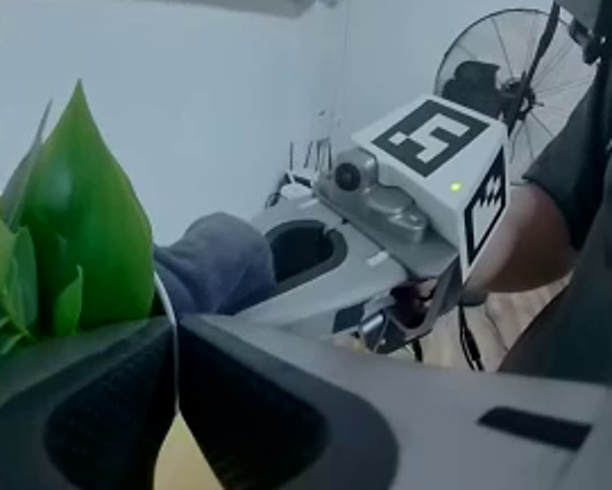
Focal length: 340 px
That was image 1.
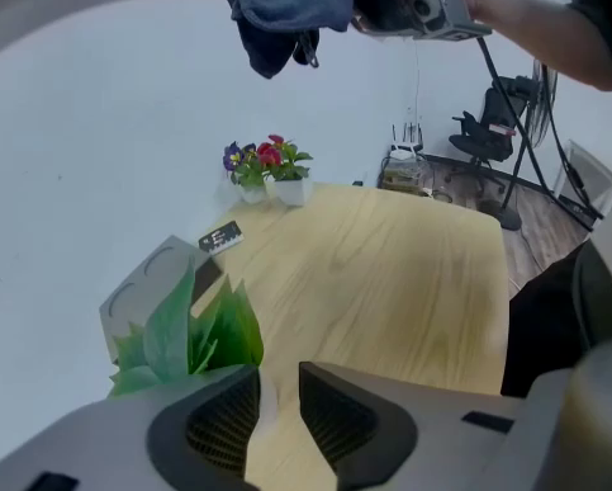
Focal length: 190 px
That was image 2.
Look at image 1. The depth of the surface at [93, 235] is 4 inches.
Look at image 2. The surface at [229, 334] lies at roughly 4 inches from the camera.
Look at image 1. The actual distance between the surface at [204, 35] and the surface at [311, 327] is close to 40 inches.
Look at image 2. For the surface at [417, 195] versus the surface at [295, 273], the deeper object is the surface at [417, 195].
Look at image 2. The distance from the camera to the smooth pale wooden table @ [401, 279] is 11 inches.
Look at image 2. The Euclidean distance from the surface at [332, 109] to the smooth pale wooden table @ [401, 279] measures 36 inches.
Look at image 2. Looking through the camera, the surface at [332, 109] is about 33 inches away.
